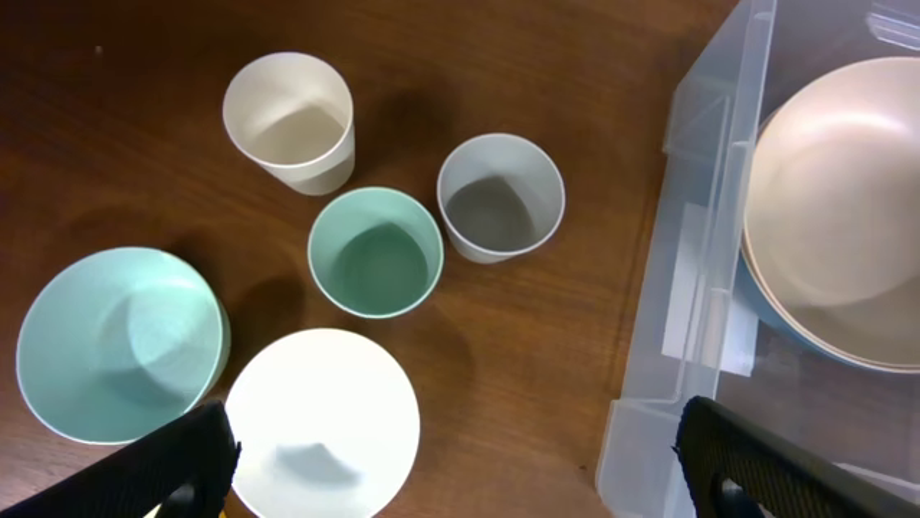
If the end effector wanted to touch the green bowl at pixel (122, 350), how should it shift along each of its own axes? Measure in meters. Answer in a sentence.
Move 0.238 metres to the left, 0.128 metres down and 0.193 metres forward.
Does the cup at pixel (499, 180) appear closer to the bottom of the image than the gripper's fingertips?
No.
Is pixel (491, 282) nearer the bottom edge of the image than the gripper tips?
No.
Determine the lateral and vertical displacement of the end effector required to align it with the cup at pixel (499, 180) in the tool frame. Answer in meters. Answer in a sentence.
Move the gripper 0.028 metres to the right and 0.026 metres down.
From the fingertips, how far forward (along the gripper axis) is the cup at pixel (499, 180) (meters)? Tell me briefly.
I'd say 0.264 metres.
